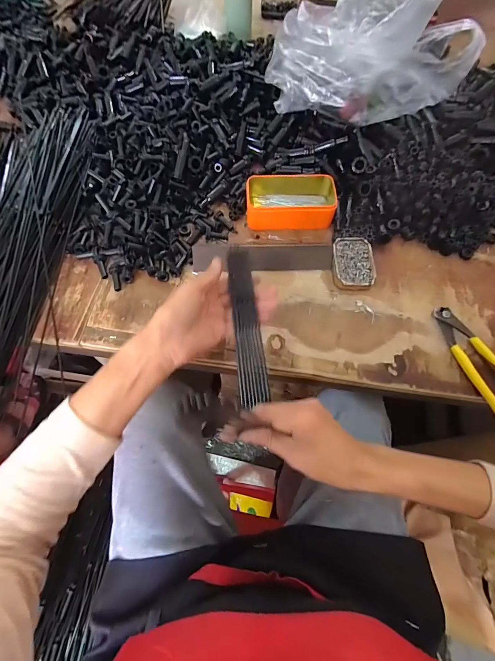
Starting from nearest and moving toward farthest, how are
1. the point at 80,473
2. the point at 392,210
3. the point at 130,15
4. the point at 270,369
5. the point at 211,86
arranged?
the point at 80,473 < the point at 270,369 < the point at 392,210 < the point at 211,86 < the point at 130,15

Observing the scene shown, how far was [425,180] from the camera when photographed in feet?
1.630

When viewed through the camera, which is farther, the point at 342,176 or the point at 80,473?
the point at 342,176

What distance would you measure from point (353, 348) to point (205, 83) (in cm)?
56.2

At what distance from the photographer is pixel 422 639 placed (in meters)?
0.415

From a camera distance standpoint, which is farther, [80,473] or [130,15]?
[130,15]

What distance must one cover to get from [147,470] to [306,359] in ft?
0.893

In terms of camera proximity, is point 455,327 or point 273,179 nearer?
point 455,327

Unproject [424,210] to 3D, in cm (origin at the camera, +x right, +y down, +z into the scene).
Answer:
(28.2, -19.2, 49.5)

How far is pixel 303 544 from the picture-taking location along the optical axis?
0.476 m

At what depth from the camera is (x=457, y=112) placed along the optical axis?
1.842 feet

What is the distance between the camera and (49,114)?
60.0 cm

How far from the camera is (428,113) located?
0.546 metres

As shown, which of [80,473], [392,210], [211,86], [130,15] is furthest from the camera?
[130,15]

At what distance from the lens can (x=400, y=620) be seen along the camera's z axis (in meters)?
0.430

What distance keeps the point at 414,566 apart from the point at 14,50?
3.935 feet

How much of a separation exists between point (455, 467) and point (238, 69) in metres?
0.740

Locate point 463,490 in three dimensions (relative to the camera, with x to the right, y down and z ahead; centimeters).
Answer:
(19.6, 14.5, 28.2)

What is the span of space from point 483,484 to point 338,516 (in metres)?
0.250

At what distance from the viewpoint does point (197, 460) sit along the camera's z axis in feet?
1.676

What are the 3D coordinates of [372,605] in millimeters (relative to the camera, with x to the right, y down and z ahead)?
(179, 394, 444)

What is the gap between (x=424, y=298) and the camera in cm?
47.1

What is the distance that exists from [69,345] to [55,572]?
0.782 metres
